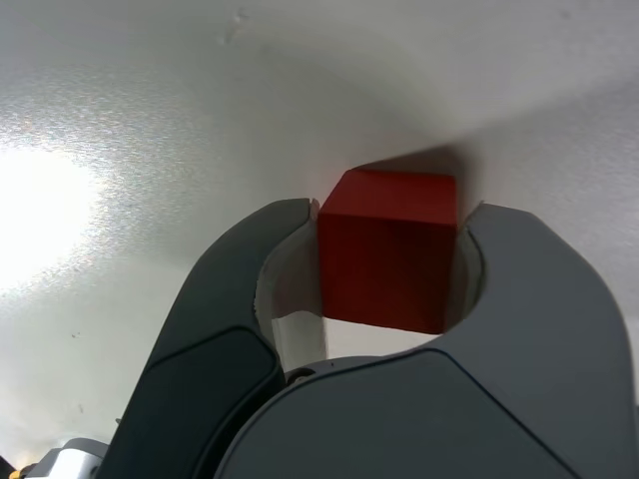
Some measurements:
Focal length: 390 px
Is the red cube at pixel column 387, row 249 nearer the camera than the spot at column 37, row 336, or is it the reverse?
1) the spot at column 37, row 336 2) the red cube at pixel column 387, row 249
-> 2)
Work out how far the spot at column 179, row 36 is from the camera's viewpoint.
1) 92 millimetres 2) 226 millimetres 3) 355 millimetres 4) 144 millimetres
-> 4)
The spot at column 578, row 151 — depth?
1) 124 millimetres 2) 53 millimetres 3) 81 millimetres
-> 1)
